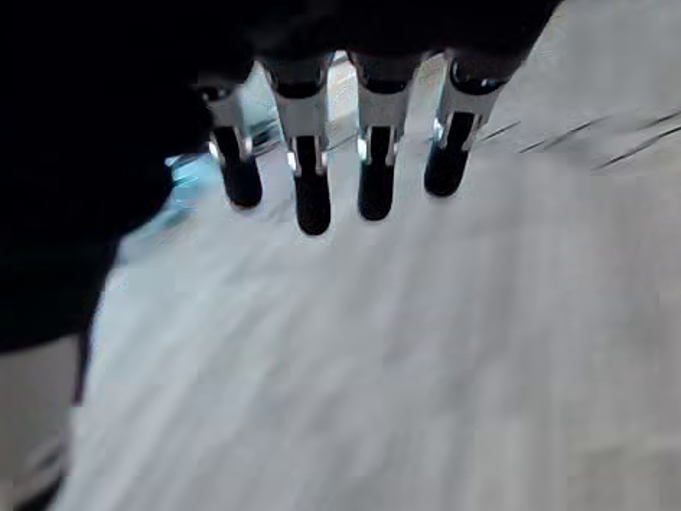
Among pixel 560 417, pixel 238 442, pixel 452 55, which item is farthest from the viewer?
pixel 238 442

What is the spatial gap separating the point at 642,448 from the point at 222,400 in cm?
66.5

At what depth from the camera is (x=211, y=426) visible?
2.620 feet

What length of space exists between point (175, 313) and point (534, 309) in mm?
807

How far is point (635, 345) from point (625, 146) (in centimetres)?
45.2

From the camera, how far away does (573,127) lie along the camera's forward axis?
929mm

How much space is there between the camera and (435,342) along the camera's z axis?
707mm

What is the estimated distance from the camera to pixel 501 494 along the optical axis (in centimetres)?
49.6

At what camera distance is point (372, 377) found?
715 mm

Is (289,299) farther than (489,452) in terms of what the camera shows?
Yes

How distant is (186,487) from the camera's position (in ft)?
2.367

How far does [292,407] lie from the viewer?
0.747 metres

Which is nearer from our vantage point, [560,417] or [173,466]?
[560,417]

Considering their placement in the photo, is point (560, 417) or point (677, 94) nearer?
point (560, 417)

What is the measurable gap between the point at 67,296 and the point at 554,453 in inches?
22.63

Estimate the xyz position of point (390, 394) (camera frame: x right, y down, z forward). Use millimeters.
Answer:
(76, 215, 673)

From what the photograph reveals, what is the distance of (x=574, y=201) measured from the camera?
2.613 ft

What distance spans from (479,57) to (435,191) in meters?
0.118

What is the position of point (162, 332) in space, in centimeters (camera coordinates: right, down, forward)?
(-40.9, 18.1, 106.1)

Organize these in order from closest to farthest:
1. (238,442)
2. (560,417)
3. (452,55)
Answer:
(452,55), (560,417), (238,442)

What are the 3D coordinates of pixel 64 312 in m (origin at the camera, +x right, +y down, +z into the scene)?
(-0.038, 0.008, 0.064)

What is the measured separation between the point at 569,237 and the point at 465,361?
0.288 metres

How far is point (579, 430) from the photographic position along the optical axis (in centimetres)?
50.8
